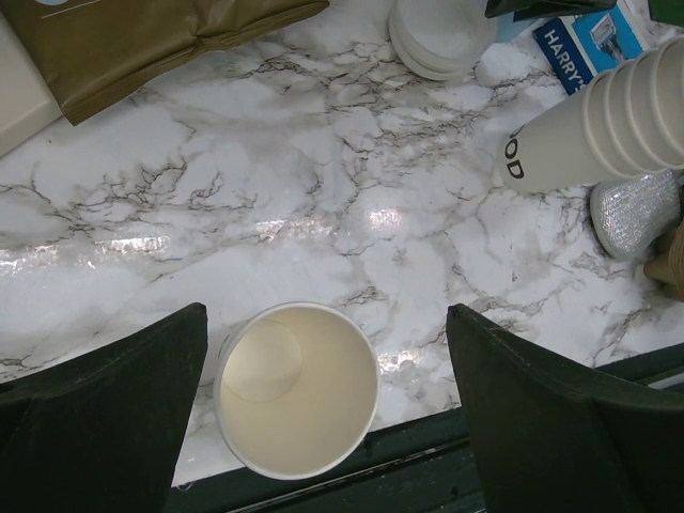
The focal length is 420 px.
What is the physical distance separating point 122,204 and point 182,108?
0.08 meters

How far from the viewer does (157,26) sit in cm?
25.8

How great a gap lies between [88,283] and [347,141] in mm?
225

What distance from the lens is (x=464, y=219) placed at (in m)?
0.40

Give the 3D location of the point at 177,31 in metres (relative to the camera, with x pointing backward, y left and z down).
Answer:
(-0.261, 0.105, -0.145)

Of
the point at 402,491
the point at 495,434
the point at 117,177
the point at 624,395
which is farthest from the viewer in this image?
the point at 402,491

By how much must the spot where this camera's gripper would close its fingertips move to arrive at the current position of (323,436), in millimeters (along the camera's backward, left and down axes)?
(-88, 6, 81)

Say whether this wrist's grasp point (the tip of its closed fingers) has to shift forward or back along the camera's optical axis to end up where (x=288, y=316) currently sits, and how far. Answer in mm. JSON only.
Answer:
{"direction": "forward", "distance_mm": 162}

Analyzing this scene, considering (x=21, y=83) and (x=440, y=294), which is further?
(x=440, y=294)

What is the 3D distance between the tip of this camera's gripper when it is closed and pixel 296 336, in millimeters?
178

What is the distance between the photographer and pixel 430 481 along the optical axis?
362 mm

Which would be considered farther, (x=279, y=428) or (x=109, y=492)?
(x=279, y=428)

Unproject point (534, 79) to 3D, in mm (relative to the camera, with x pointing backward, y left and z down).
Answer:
(-449, -206, -197)

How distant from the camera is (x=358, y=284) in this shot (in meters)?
0.35

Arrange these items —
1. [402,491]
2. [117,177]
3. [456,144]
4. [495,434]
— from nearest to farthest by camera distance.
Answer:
[495,434]
[117,177]
[402,491]
[456,144]

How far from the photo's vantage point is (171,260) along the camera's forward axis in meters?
0.30

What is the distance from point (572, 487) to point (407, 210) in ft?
1.04

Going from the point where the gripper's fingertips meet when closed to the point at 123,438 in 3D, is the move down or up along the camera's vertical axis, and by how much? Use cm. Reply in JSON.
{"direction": "down", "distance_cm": 2.1}

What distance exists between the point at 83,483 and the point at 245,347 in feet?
0.76

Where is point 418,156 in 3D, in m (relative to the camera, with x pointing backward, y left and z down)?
(-0.384, -0.067, -0.096)

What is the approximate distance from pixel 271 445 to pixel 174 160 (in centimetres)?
20.7

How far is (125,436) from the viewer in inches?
3.66

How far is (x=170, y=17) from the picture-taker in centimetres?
26.0

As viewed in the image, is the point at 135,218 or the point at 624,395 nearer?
the point at 624,395

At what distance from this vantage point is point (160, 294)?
0.960 feet

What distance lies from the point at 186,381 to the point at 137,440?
0.03m

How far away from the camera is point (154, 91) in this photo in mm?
302
